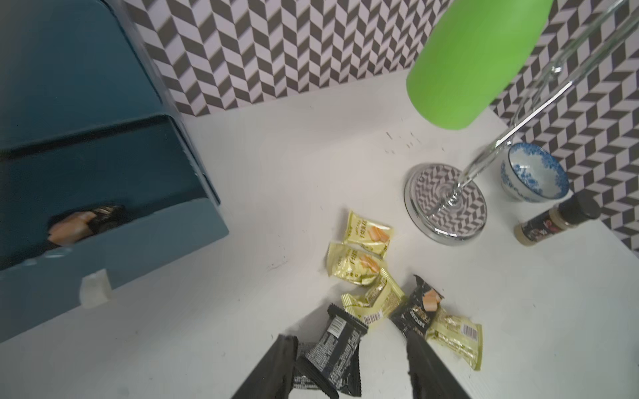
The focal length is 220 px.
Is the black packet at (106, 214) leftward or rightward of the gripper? Left
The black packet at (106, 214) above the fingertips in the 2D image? Yes
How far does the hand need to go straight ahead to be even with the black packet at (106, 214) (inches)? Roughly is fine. ~7 inches
